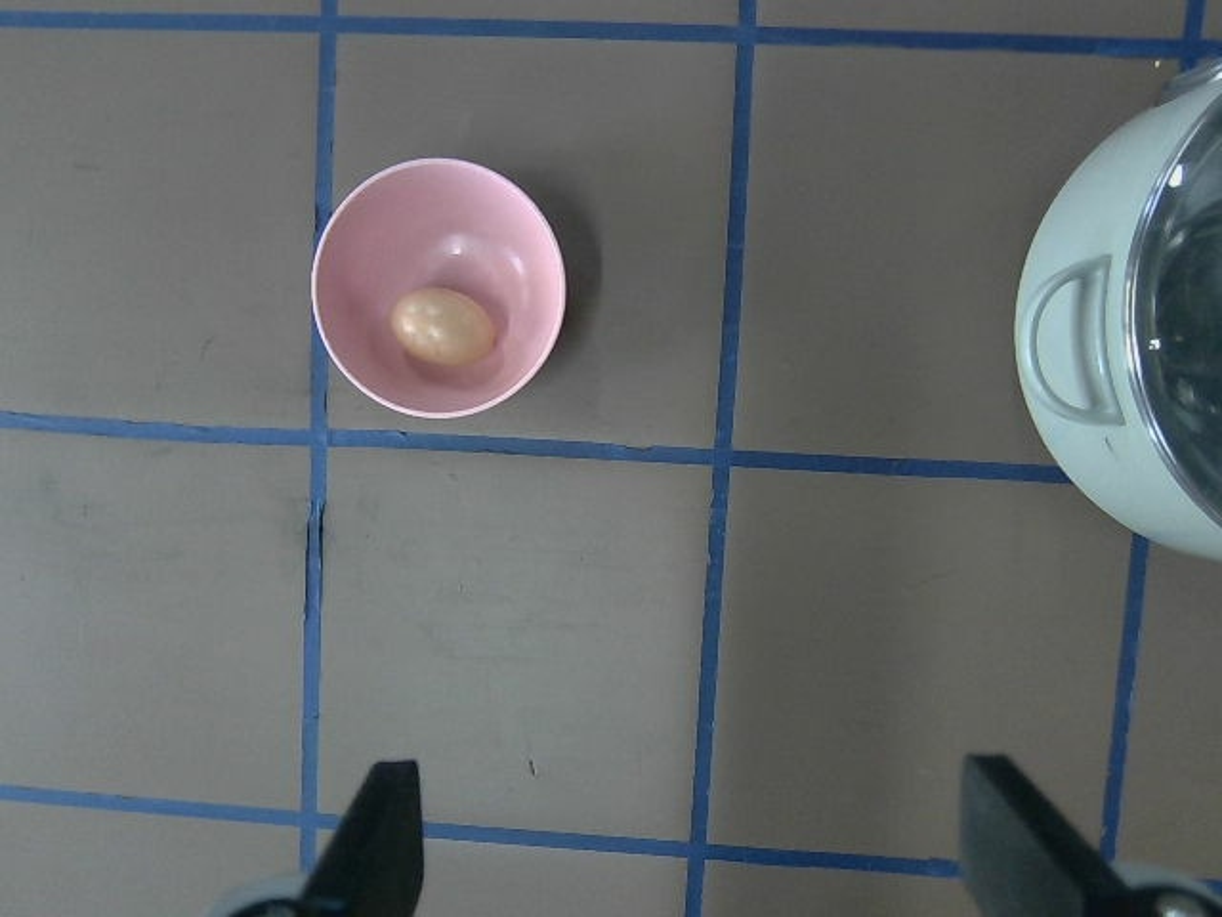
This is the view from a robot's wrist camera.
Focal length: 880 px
What's the grasp width for the egg?
a. 2.2 cm
b. 4.0 cm
c. 1.2 cm
d. 7.3 cm
-> b
Could you check which is nearer to the camera, the egg or the lid @ x=1156, y=266?
a. the lid
b. the egg
-> a
Next: overall length of the egg.
a. 5.9 cm
b. 3.0 cm
-> a
